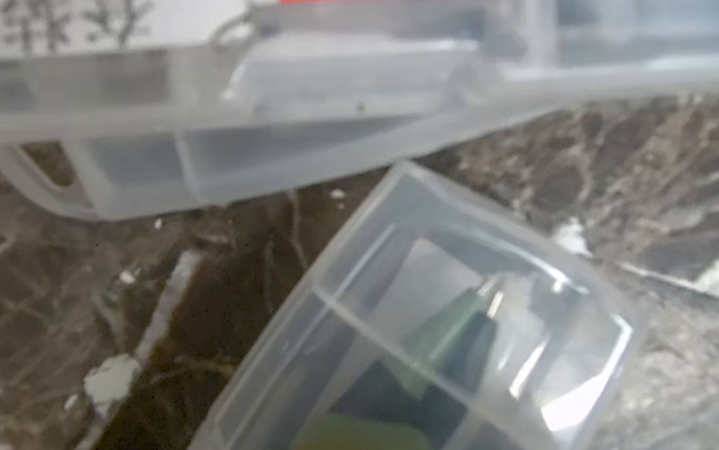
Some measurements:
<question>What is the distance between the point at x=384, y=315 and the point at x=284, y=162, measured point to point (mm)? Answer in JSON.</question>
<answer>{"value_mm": 27}</answer>
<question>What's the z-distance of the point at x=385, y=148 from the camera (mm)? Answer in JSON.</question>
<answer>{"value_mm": 93}</answer>
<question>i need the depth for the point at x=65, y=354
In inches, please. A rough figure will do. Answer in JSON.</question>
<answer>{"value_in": 4}</answer>
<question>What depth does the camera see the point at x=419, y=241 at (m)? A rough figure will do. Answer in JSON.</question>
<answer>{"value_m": 0.10}</answer>
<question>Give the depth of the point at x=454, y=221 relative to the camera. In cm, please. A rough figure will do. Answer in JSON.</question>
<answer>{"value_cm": 10}</answer>
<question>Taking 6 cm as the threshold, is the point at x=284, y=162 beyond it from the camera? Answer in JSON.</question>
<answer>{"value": true}</answer>
